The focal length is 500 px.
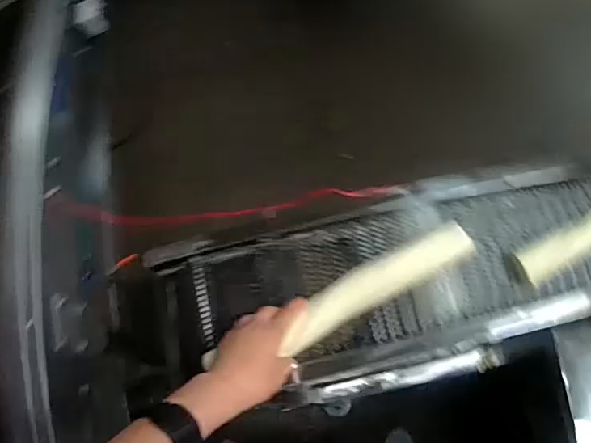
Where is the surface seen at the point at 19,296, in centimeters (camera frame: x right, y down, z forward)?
(-43.0, 9.9, 68.1)

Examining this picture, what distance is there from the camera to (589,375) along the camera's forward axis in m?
0.547

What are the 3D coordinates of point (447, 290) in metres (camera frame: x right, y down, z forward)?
(0.196, 0.087, 0.617)

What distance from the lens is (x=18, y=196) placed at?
0.749 metres

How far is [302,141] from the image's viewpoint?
1.775 meters

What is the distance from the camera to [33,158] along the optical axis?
0.781 meters

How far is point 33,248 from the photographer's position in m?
0.715

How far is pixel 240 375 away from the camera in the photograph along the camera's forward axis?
479 mm

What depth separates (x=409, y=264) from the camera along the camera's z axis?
2.035 feet

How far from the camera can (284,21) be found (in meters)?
2.162

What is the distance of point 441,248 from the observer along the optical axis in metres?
0.624
